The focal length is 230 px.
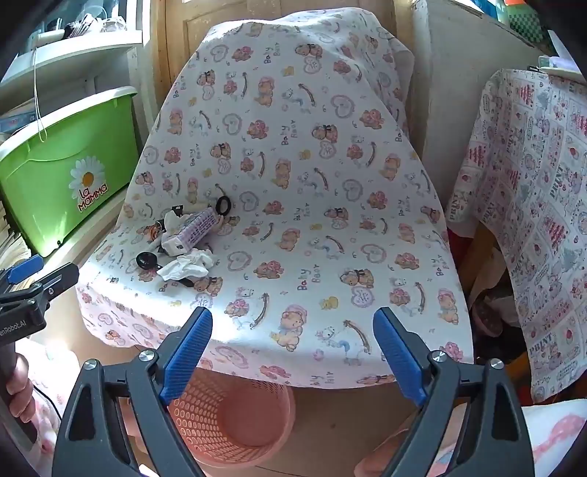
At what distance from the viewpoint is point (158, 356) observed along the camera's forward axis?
0.07 meters

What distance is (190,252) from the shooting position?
0.26m

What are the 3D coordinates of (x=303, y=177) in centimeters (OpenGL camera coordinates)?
(1.6, 10.8, -33.8)

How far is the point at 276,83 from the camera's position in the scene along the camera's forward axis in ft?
0.85

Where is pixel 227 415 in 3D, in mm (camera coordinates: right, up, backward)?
(-169, -432, -441)

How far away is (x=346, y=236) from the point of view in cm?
29.8

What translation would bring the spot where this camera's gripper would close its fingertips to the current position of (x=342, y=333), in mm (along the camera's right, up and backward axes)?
(43, -41, -59)

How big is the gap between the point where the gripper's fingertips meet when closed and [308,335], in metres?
0.07

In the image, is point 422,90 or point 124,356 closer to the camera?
point 422,90

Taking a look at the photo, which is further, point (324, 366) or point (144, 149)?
point (144, 149)

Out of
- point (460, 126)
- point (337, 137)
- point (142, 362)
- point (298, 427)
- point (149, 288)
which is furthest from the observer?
point (298, 427)

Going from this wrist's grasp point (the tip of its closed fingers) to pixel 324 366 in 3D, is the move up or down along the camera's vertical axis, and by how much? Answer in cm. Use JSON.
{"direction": "down", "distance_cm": 6.7}

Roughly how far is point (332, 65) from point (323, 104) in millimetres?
62

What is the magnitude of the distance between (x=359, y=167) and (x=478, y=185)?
27.1cm

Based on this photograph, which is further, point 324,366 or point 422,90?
point 422,90

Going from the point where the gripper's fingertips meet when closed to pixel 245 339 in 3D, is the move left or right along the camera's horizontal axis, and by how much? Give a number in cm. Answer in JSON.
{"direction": "left", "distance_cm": 4.5}

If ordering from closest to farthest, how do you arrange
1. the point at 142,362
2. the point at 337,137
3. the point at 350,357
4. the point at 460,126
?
the point at 142,362 → the point at 350,357 → the point at 337,137 → the point at 460,126

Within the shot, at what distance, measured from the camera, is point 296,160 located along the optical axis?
0.33 m

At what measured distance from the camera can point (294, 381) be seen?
0.652 feet

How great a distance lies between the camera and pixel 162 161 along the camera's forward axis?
0.34 metres

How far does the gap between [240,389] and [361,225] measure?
1.633 feet

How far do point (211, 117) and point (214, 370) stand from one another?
1.202 feet

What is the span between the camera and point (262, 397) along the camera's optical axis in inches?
19.04

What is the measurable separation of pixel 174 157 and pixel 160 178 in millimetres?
50

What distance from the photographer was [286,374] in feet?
0.63

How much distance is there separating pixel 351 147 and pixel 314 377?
0.30 meters

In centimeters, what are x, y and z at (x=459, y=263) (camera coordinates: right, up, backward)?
(46.4, -4.5, -50.3)
